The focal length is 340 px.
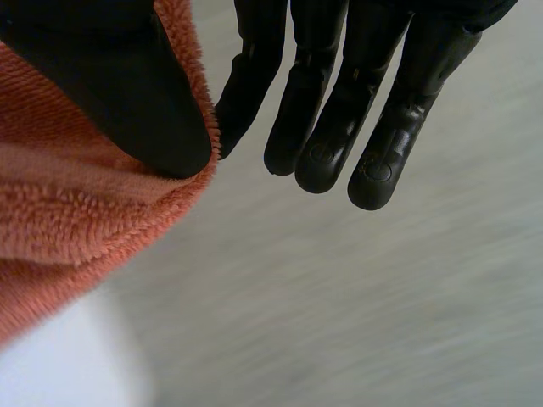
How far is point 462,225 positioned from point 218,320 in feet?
1.466

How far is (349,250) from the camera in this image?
1.856 feet

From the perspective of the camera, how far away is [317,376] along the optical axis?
592 mm

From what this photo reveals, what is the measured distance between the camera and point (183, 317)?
0.585 meters

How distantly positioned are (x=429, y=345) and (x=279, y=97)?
0.500m

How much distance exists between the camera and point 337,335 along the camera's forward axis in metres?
0.583

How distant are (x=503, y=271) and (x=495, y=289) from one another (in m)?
0.033

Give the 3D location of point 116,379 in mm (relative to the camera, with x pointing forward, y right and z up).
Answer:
(507, -233, -274)

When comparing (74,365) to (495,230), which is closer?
(74,365)

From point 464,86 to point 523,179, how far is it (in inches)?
7.17

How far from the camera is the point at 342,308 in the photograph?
0.577 meters

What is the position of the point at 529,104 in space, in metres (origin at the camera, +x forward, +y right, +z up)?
(0.531, 0.419, 0.154)

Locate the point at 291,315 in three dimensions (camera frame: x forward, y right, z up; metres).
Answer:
(0.580, 0.040, -0.199)

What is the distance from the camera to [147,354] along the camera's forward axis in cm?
59.5

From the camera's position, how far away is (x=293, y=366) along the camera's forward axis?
1.938 ft

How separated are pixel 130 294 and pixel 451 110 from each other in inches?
24.53

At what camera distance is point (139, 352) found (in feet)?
1.942

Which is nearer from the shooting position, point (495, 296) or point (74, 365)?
point (74, 365)

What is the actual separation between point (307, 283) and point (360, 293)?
9.2 centimetres

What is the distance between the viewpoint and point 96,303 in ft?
1.739
